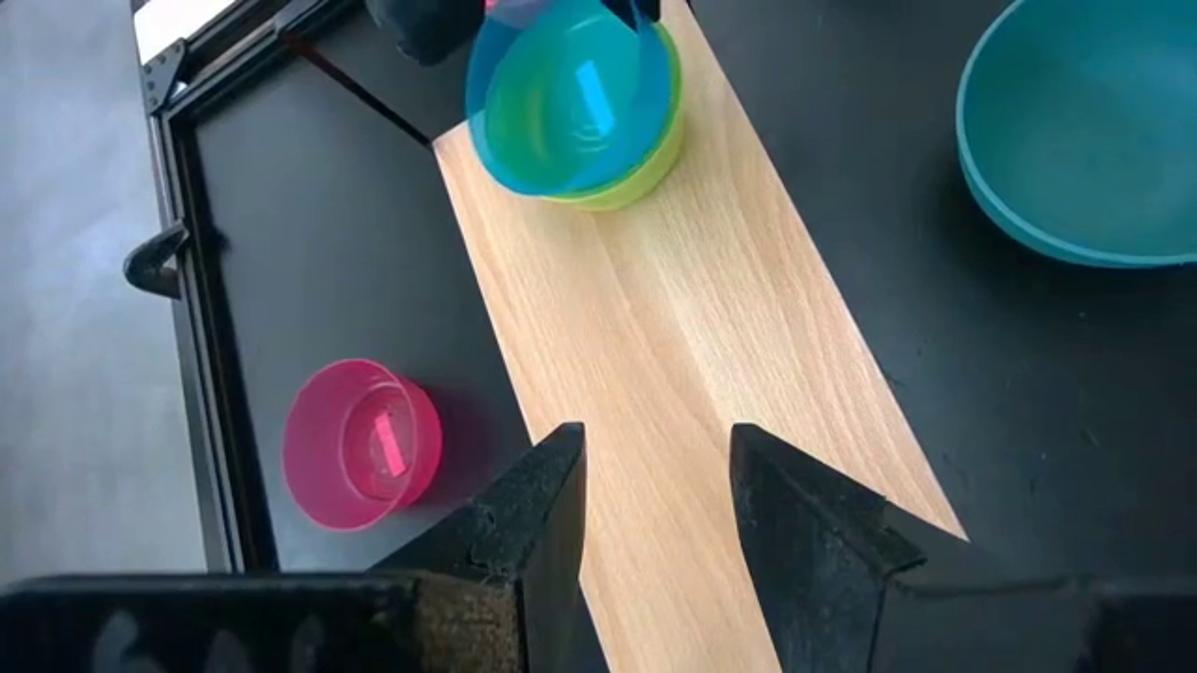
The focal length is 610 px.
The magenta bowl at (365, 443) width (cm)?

12.0 centimetres

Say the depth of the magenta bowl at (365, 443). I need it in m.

0.466 metres

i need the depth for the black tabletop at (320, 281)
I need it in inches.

20.1 inches

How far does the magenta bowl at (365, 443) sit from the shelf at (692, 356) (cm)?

27.2 centimetres

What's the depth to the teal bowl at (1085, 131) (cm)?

32.4 centimetres

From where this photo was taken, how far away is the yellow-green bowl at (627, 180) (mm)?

336 millimetres

